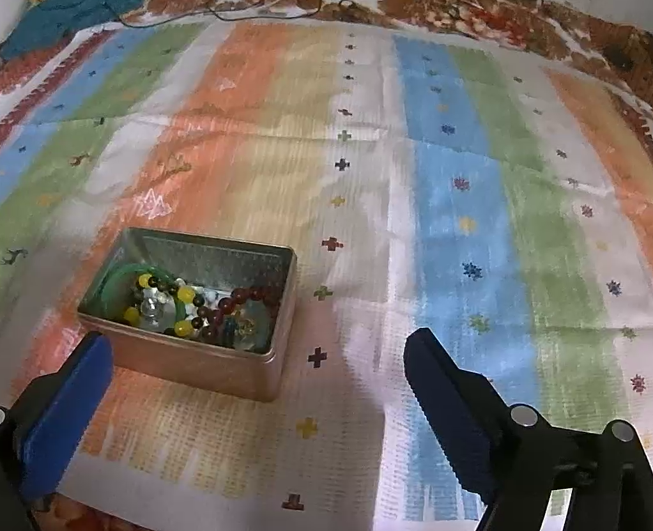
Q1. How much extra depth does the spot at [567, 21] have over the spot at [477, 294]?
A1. 17.3 inches.

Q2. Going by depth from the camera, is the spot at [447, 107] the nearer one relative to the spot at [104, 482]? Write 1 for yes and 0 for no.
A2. 0

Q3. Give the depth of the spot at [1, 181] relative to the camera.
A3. 15.1 inches.

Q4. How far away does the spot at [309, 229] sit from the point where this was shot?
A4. 14.8 inches.

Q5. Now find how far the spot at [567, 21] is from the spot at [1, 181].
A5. 51.8 inches.

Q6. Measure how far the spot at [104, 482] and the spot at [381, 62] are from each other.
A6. 26.7 inches.

